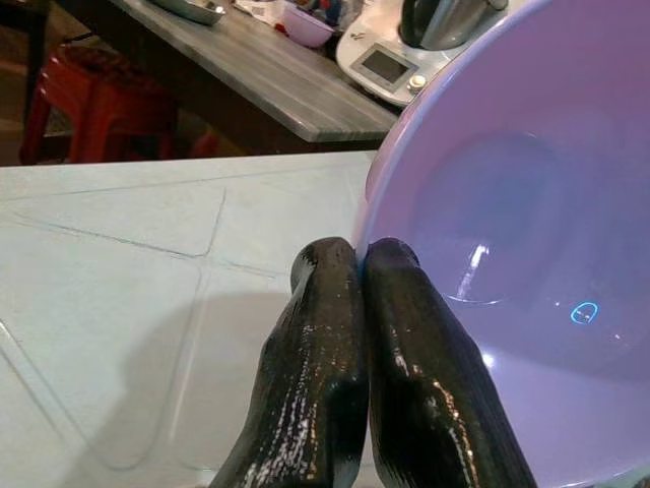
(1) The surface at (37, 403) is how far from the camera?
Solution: about 13.0 cm
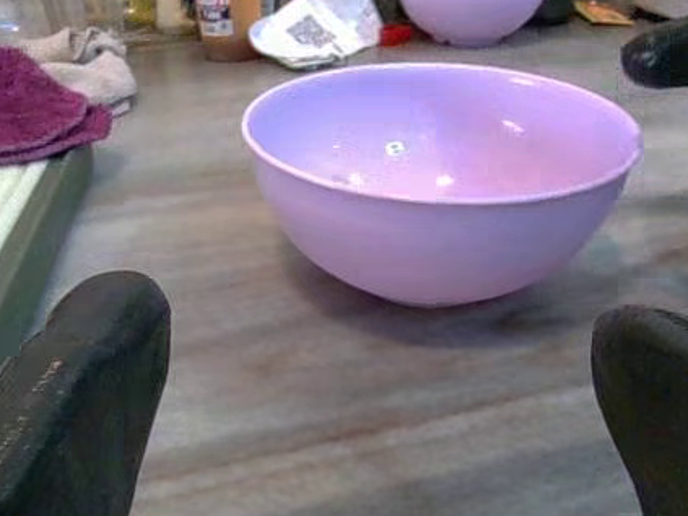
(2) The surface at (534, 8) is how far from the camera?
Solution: about 58.0 cm
